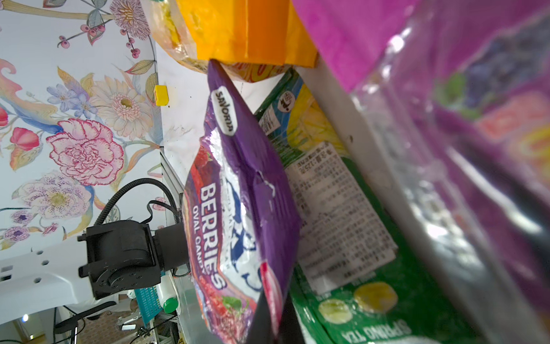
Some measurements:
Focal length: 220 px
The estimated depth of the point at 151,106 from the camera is 541 mm.
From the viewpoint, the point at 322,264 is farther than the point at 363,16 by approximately 67 mm.
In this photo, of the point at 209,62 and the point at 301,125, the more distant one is the point at 301,125.
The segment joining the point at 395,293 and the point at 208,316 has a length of 100 mm.
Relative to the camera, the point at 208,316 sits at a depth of 126 mm.
